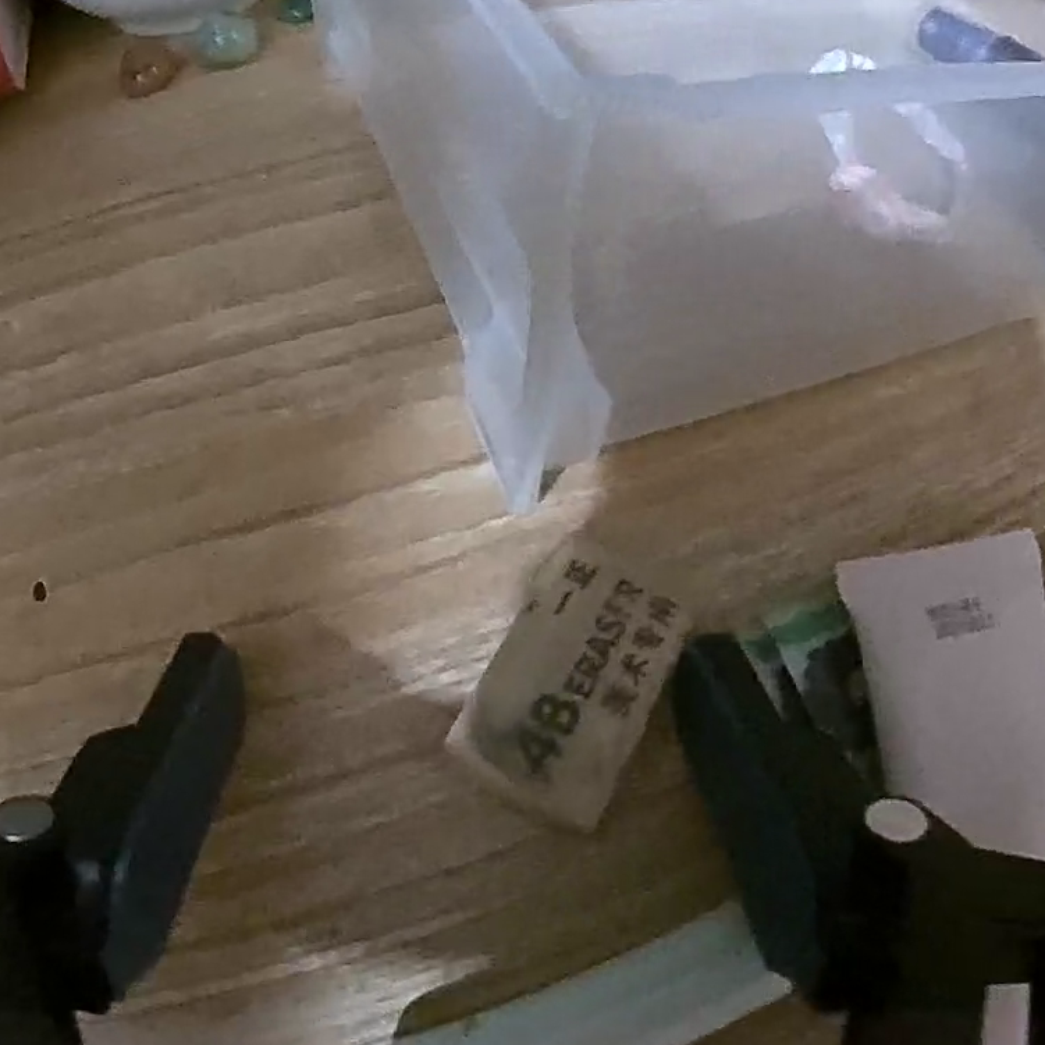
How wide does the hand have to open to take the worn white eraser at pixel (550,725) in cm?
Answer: about 2.4 centimetres
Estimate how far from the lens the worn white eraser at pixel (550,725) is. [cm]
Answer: about 11.3 centimetres
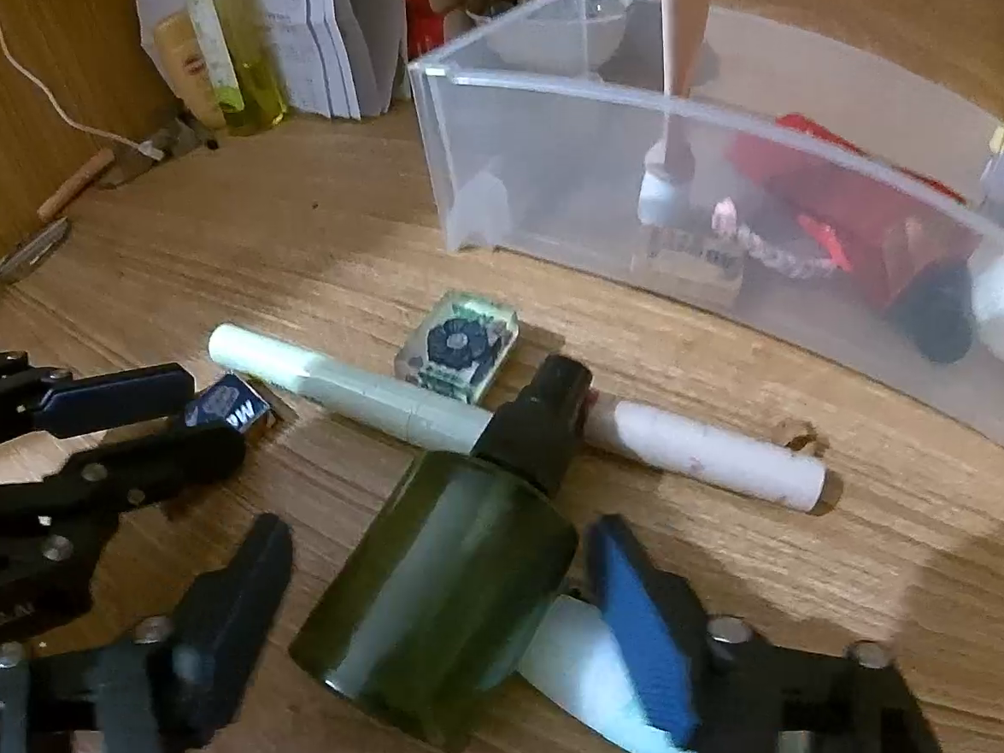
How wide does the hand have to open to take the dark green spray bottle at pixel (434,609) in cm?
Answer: about 3.9 centimetres
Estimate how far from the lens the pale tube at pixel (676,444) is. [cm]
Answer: about 12.7 centimetres
